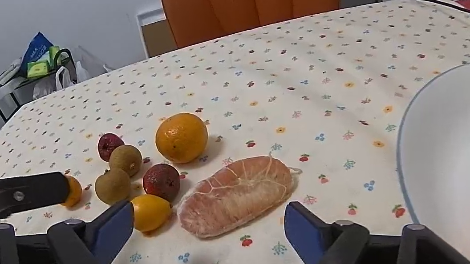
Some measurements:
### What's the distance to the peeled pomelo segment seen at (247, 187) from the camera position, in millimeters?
It's roughly 198 mm from the lens.

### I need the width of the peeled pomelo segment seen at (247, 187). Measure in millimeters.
36 mm

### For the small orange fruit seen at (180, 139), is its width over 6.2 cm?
No

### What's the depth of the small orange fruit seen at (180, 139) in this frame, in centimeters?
24.2 cm, roughly.

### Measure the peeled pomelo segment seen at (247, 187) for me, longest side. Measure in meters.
Best guess, 0.074 m.

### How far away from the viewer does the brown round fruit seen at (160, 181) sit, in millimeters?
I'd estimate 222 mm.

